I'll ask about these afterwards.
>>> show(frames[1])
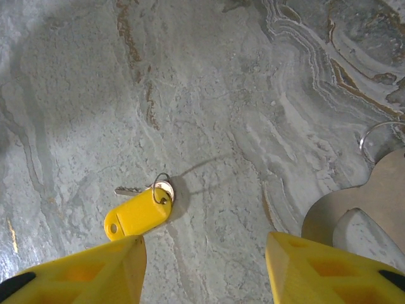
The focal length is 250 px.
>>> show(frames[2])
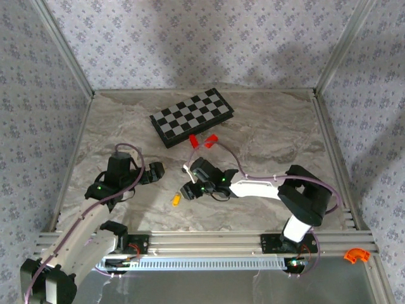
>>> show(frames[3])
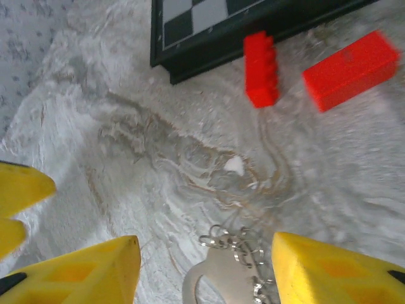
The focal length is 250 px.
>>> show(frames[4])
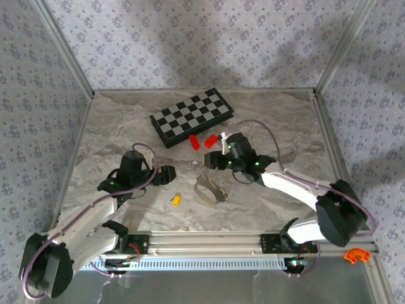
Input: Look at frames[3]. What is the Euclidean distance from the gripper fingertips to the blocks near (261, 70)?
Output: 17.6 centimeters.
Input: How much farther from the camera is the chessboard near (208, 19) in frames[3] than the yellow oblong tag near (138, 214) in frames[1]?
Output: 11.1 centimeters.
